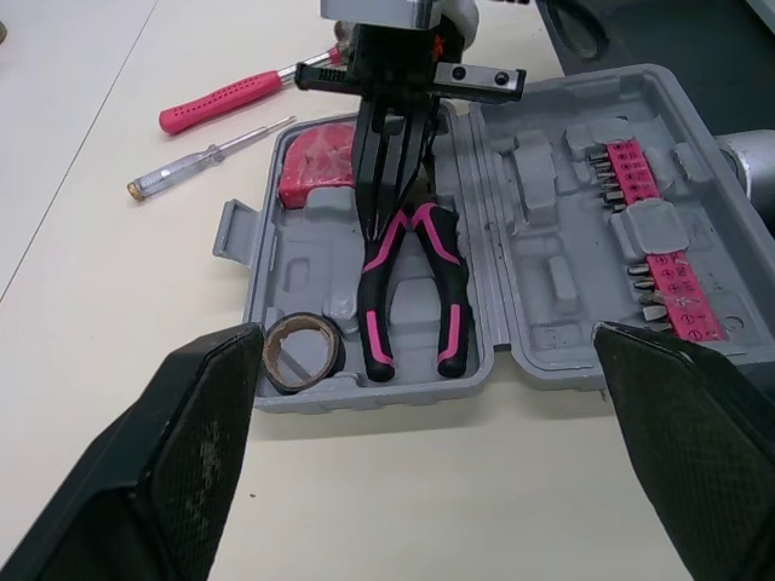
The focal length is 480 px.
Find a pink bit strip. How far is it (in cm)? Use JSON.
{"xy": [661, 260], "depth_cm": 21.5}
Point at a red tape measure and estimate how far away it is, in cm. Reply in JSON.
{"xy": [317, 176], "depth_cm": 28.3}
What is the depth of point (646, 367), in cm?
8.2
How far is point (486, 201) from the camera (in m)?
0.247
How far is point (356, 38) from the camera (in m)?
0.216
